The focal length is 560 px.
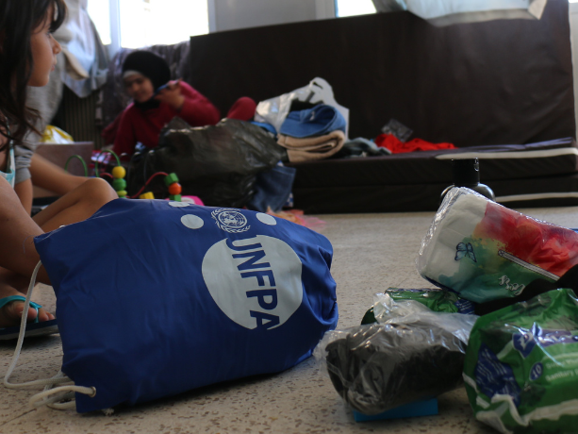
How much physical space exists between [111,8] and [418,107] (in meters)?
2.46

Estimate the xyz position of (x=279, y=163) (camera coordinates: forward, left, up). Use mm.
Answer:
(2783, 48, 267)

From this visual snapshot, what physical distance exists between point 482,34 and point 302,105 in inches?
43.5

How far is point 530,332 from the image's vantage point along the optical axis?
51 cm

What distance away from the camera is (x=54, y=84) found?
3831 millimetres

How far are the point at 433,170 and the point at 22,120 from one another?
6.58ft

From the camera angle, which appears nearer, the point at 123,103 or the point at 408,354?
the point at 408,354

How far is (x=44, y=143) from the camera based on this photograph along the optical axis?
289cm

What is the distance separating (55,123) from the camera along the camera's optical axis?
4180mm

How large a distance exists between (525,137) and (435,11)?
855 millimetres

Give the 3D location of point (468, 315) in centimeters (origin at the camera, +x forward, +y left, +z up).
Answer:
(68, -22, -12)

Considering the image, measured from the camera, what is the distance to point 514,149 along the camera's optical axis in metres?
2.59

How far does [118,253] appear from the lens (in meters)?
0.66

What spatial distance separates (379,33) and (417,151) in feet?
2.67

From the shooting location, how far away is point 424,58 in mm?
3224

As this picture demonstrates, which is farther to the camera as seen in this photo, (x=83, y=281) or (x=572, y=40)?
(x=572, y=40)

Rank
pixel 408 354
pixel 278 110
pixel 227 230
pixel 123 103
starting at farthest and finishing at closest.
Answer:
1. pixel 123 103
2. pixel 278 110
3. pixel 227 230
4. pixel 408 354

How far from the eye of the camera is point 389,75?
10.8ft

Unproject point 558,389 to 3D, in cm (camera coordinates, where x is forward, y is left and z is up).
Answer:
(48, -23, -15)

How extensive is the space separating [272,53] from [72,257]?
3.04 m

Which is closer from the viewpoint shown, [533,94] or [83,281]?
[83,281]

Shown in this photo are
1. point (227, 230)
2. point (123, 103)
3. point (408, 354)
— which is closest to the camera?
point (408, 354)

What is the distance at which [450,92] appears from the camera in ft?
10.5
